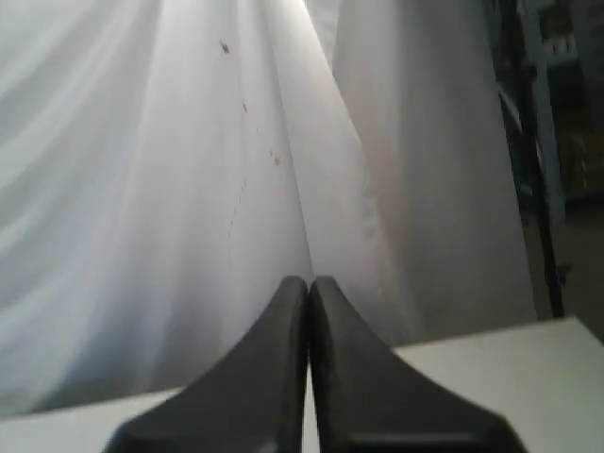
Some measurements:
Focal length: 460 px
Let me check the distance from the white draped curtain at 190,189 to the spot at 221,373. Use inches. about 31.2 in
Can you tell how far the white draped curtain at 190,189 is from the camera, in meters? about 0.842 m
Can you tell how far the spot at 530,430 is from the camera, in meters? about 0.540 m
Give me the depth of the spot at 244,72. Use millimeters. about 781 mm
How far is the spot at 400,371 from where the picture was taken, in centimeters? about 7.3 cm
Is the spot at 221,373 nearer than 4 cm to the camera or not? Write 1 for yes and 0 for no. 0
